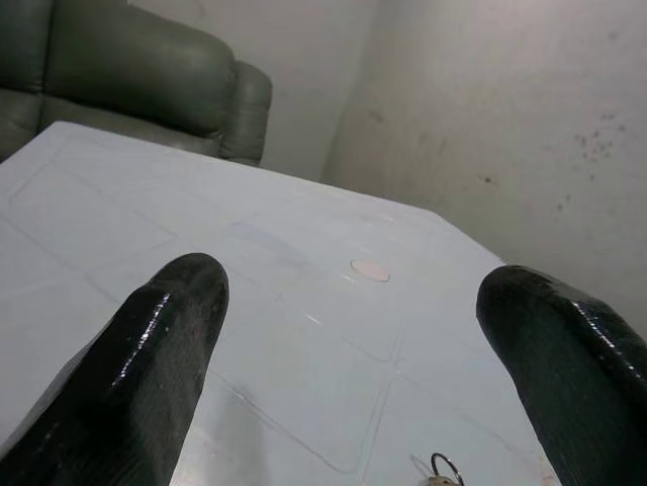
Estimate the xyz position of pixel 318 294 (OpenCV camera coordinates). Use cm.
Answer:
(-1.2, 4.7, 37.7)

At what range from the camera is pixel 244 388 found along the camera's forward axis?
232 mm

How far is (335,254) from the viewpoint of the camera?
48.6cm

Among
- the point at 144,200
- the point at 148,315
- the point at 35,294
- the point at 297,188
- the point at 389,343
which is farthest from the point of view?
the point at 297,188

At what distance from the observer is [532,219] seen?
2.858 feet

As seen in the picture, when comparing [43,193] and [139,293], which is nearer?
[139,293]

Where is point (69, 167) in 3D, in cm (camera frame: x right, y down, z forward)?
(-30.2, -8.6, 46.2)

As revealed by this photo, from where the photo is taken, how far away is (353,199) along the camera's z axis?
0.791 meters

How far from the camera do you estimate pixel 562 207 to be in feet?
2.726

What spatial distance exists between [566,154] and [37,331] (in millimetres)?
923

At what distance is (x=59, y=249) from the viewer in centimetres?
29.7

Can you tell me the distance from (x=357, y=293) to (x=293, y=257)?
0.081 meters

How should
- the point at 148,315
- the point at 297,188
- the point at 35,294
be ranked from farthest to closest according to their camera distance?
the point at 297,188 → the point at 35,294 → the point at 148,315

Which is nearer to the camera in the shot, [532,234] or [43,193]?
[43,193]

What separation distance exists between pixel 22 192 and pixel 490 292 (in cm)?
41.8

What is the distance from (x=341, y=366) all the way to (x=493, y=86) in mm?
955

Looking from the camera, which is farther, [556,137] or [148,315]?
[556,137]

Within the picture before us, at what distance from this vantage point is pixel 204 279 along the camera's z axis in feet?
0.288

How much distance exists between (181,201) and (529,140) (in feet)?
2.528

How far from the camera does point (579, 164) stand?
82.0 centimetres

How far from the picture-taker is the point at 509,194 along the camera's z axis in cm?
92.3

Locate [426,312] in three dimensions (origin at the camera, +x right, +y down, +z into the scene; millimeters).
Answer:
(97, 72, 421)

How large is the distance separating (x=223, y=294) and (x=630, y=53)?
0.991 meters
